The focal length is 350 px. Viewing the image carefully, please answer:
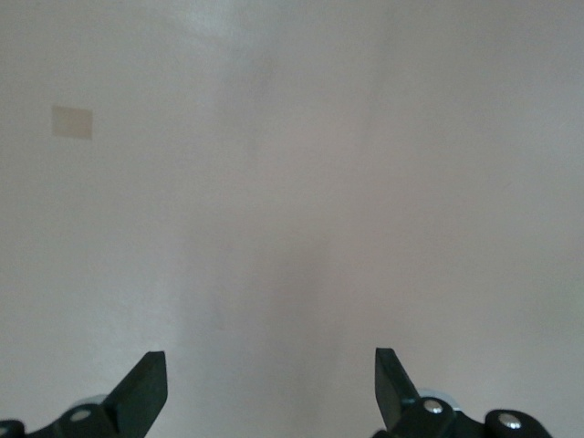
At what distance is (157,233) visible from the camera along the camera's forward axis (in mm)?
311

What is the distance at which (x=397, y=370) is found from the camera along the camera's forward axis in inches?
5.02

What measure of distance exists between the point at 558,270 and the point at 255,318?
0.359 metres

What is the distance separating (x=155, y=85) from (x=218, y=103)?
5.1cm

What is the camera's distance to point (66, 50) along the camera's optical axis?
268 millimetres

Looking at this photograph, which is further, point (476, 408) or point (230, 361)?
point (476, 408)

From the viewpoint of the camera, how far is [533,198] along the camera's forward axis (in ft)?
1.263

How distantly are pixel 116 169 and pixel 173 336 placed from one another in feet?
0.529

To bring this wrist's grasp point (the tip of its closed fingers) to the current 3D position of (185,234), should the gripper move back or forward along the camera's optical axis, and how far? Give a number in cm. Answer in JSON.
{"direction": "forward", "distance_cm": 15.2}

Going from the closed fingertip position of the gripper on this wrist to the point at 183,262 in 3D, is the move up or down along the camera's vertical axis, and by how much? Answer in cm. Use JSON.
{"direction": "up", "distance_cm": 2.6}

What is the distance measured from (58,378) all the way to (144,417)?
25.9 cm

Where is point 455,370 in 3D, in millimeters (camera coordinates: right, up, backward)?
(189, -174, -413)

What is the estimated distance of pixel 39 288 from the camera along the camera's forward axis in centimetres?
30.0

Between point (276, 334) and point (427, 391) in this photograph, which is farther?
point (427, 391)

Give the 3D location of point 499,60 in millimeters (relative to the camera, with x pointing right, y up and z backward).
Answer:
(200, 159, -342)

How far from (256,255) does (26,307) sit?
0.202m

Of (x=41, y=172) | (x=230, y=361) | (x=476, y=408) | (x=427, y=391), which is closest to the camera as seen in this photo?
(x=41, y=172)

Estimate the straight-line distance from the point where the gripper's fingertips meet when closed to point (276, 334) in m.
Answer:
0.198

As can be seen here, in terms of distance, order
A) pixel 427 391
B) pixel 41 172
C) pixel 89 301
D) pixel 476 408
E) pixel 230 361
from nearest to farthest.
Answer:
pixel 41 172 → pixel 89 301 → pixel 230 361 → pixel 427 391 → pixel 476 408

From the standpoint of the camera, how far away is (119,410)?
0.373ft

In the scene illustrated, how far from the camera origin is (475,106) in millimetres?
348

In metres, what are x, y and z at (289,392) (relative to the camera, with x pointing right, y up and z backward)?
(-0.005, -0.180, -0.373)

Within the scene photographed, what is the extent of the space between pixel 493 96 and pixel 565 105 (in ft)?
0.292

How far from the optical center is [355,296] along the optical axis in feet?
1.197

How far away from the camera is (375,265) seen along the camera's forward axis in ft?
1.188

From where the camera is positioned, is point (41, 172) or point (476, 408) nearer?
point (41, 172)

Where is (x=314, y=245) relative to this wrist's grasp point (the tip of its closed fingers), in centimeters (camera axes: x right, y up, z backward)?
(2.9, 4.0, -17.9)
